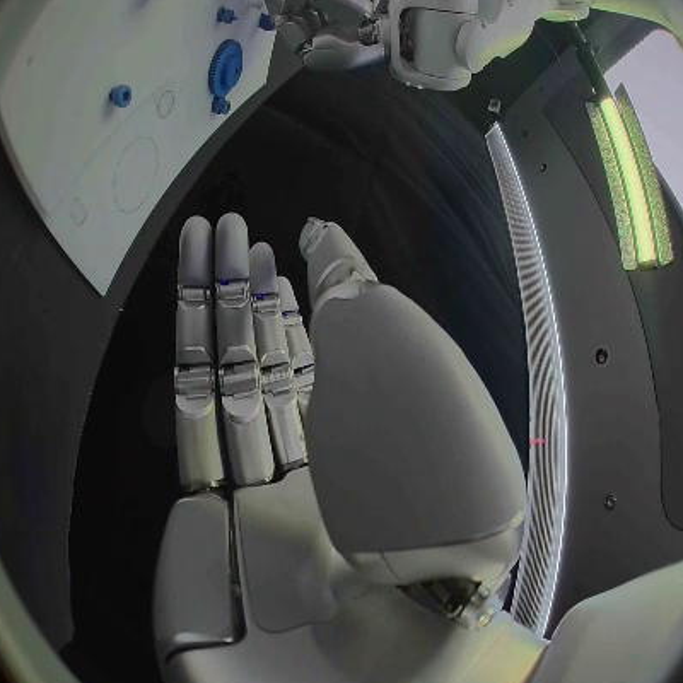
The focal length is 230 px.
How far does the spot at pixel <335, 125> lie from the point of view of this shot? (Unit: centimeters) 81.9 cm
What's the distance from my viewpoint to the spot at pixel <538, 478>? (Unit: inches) 35.7 in
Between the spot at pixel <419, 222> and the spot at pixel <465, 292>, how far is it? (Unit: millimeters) 327 mm
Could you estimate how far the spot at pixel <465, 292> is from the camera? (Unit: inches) 36.7 in
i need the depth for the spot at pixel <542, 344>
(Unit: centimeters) 108.9 cm
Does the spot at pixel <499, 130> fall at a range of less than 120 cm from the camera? No
